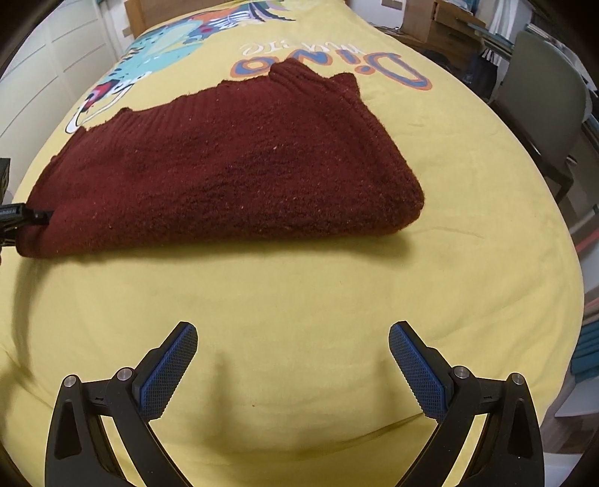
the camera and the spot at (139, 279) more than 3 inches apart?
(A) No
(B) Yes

B

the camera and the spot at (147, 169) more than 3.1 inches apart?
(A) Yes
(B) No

A

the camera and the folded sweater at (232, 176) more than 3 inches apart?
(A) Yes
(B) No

A

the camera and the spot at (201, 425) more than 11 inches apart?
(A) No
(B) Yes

A

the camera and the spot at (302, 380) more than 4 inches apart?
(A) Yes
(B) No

A

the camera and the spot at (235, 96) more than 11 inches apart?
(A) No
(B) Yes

A

